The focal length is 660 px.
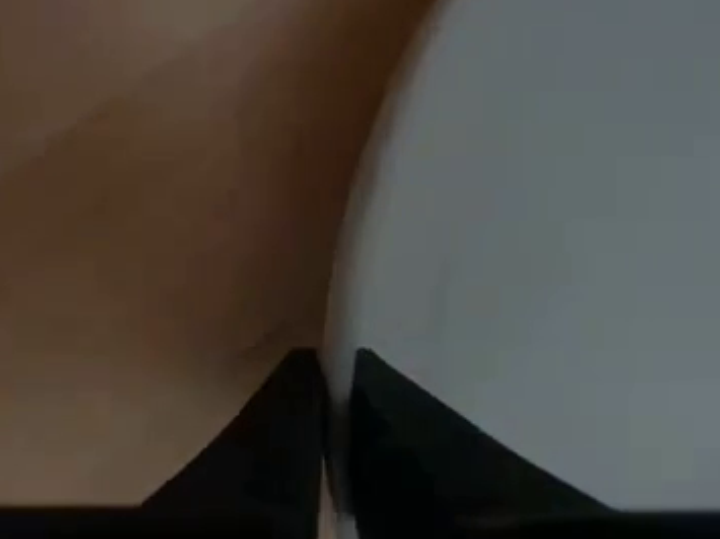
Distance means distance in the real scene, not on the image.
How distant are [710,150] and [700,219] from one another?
0.014 m

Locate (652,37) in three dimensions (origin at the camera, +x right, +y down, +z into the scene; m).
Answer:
(0.053, -0.042, 0.127)

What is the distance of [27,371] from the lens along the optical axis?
9.8 cm

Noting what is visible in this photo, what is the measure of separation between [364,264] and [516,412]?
0.053m

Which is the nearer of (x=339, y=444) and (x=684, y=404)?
(x=339, y=444)

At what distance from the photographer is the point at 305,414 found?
7.9 centimetres

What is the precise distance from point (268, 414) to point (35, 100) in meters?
0.055

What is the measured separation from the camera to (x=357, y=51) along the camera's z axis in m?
0.109

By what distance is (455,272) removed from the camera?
122mm

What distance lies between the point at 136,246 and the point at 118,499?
0.153 feet

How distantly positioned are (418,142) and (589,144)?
0.124 ft

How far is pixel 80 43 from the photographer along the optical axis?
0.089 m

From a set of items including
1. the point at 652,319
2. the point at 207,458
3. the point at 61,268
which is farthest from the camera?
the point at 652,319

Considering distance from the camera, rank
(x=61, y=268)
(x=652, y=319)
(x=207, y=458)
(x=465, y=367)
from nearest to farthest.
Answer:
1. (x=207, y=458)
2. (x=61, y=268)
3. (x=465, y=367)
4. (x=652, y=319)

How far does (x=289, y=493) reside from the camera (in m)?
0.060

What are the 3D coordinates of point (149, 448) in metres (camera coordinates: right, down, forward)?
(-0.037, 0.032, 0.112)

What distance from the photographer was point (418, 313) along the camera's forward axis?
120 millimetres

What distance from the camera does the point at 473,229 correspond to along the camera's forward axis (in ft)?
0.397

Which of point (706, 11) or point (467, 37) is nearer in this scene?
point (467, 37)

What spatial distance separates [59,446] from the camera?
10.4cm

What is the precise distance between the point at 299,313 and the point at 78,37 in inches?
2.28

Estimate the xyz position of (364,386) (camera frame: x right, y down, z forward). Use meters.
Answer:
(0.000, 0.016, 0.090)

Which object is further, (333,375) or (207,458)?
(333,375)
